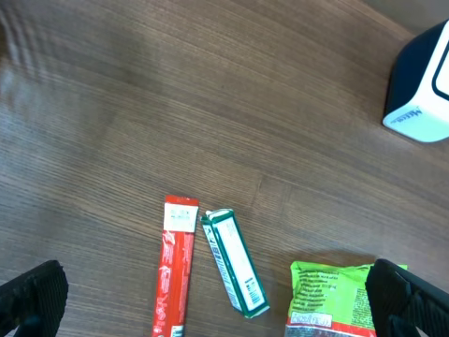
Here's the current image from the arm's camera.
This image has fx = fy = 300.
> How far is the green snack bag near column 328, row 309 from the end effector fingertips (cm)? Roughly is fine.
26 centimetres
